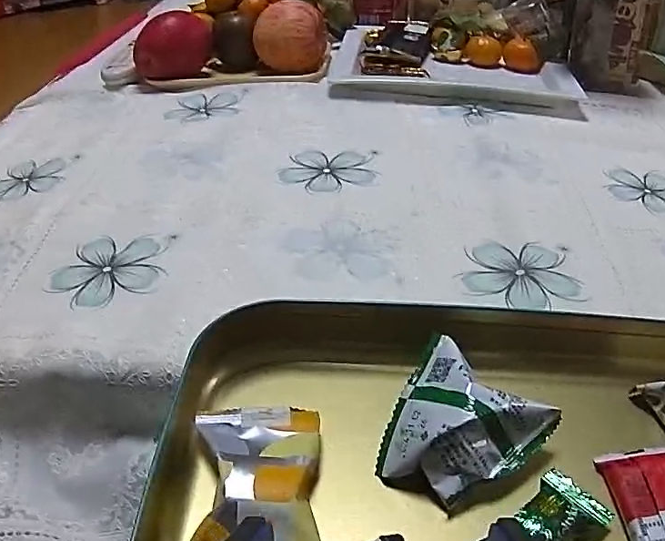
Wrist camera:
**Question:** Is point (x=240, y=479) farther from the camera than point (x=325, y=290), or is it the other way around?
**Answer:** Point (x=325, y=290).

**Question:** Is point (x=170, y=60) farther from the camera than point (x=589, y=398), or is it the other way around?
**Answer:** Point (x=170, y=60).

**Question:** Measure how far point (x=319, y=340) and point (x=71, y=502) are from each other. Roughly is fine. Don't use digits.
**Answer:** Sixteen centimetres.

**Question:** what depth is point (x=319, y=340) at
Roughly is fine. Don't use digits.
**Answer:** Thirty-two centimetres.

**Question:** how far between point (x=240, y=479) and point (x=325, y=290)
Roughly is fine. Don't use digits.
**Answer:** Sixteen centimetres.

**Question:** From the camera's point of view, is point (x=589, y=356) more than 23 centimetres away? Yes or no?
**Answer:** Yes.

